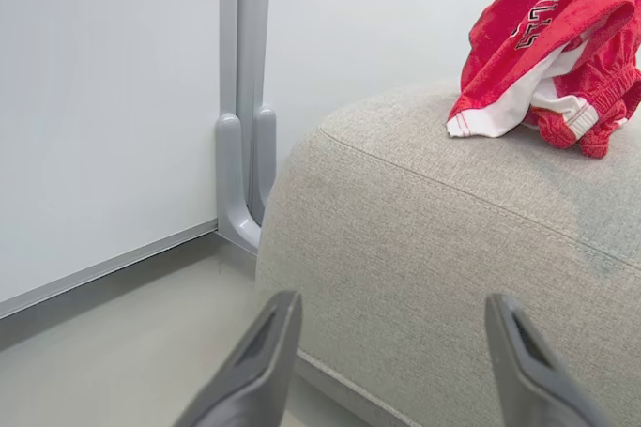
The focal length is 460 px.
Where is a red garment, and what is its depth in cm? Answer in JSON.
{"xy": [552, 75], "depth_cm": 34.8}
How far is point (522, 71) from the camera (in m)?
0.352
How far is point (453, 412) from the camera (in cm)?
38.9
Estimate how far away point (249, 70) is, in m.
0.625
